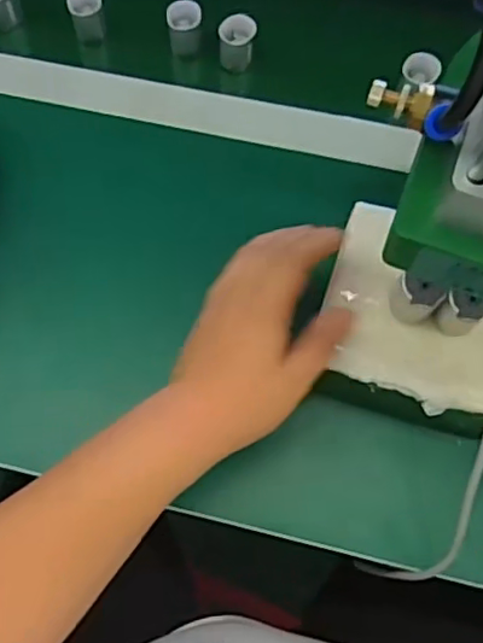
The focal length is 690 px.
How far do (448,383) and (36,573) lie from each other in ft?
0.900

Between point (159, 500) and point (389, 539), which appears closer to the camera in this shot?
point (159, 500)

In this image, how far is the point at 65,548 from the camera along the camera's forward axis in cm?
39.1

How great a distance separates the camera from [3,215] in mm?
526

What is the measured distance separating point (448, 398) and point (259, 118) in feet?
0.997

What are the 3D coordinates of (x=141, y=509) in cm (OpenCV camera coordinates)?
(-6.0, 11.3, 40.9)

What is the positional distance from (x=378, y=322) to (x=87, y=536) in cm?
22.6

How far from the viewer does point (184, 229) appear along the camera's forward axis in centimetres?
59.1

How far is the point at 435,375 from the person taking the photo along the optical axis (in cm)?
44.6

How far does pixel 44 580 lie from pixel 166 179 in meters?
0.335

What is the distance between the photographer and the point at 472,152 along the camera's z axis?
27.7cm

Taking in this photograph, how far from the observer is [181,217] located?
0.589m

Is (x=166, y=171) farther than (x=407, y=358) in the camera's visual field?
Yes

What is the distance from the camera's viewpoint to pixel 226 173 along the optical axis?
591 millimetres

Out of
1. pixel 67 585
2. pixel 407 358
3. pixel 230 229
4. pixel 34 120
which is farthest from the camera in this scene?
pixel 230 229

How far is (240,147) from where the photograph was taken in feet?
1.934

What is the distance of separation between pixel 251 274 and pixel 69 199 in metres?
0.209

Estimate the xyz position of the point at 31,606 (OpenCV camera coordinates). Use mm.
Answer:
(-117, 159, 377)

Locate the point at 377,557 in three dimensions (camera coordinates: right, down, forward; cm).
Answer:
(9.0, 15.7, 46.3)

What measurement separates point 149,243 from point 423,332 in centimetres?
24.5

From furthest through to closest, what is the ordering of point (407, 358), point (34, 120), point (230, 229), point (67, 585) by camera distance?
point (230, 229) → point (34, 120) → point (407, 358) → point (67, 585)

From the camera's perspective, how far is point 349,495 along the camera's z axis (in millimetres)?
472

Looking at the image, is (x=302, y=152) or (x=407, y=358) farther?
(x=302, y=152)
